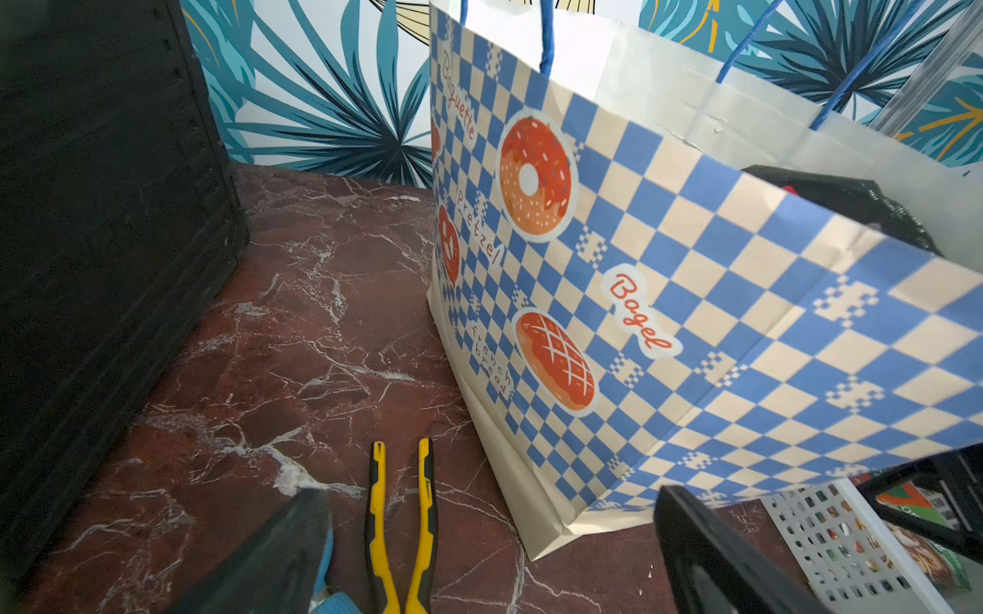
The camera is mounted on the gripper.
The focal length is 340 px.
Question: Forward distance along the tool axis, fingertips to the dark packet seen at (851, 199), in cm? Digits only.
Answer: 10.9

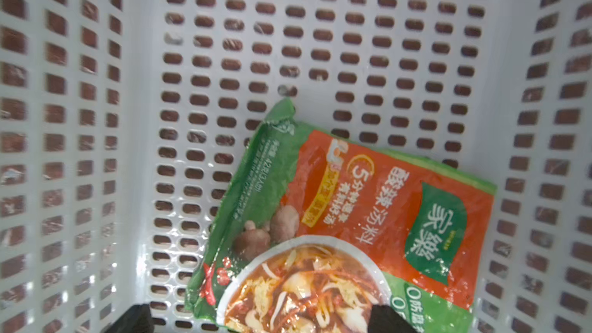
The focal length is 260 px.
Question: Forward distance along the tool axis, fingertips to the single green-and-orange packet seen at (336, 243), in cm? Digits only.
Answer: 4.8

